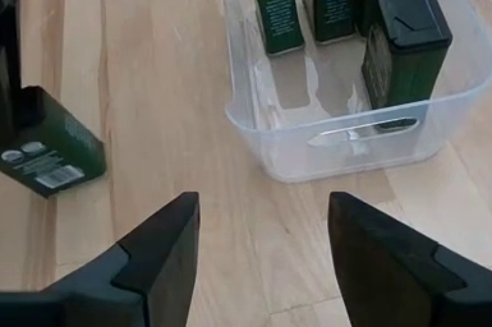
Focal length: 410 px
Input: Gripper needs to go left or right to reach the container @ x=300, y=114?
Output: right
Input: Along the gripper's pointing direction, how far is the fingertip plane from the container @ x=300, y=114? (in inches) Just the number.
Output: 7.6
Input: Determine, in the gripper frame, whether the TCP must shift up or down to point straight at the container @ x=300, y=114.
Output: down
